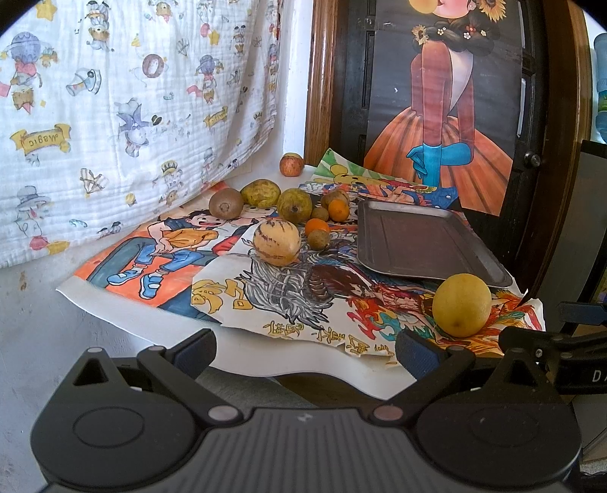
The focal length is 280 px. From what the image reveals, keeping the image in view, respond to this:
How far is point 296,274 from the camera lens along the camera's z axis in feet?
0.962

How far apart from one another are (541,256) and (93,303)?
119.9 cm

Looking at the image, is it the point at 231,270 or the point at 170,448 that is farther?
the point at 231,270

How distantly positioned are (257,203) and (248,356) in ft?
1.087

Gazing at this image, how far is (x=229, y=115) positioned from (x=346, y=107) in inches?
24.81

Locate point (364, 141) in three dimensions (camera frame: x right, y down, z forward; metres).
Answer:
(0.218, -0.452, 0.962)

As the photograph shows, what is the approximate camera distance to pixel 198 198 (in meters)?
0.474

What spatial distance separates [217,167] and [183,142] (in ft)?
0.401

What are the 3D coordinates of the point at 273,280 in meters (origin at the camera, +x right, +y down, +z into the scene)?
(-0.032, 0.018, 0.278)

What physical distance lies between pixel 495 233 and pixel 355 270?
1003 millimetres

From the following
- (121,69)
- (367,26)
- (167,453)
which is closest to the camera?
(167,453)

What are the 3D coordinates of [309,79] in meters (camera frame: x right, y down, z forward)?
(0.010, -0.549, 0.711)

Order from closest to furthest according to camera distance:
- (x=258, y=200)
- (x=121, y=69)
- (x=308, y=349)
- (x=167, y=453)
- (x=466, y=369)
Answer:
(x=167, y=453) < (x=466, y=369) < (x=308, y=349) < (x=121, y=69) < (x=258, y=200)

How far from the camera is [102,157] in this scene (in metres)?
0.236

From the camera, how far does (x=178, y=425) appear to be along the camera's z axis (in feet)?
0.167

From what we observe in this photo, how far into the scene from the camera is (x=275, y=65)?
1.858 ft

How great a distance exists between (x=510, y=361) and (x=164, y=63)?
0.430 m

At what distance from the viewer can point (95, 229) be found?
25.6cm

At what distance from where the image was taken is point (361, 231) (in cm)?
39.1

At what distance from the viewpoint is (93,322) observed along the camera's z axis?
20.9cm

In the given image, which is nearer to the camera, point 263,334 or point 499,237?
point 263,334

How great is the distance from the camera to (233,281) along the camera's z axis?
0.868 feet

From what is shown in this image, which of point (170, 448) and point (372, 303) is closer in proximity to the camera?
point (170, 448)
